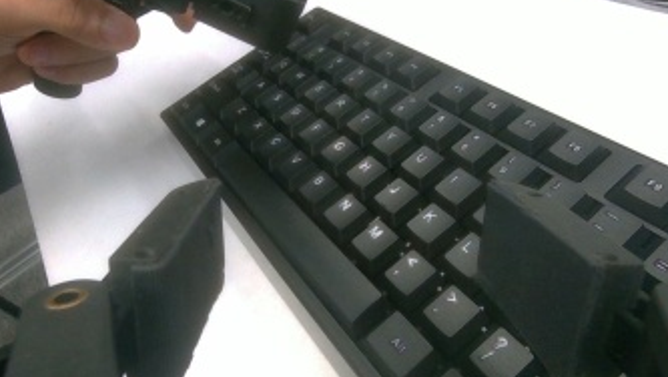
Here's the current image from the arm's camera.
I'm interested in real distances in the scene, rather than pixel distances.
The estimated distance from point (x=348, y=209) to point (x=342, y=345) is 2.1 inches.
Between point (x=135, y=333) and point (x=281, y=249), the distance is 4.4 inches.
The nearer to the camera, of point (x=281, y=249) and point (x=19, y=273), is point (x=281, y=249).
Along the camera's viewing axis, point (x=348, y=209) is 6.9 inches out.
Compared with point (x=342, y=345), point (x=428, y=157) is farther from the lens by 1.3 inches.
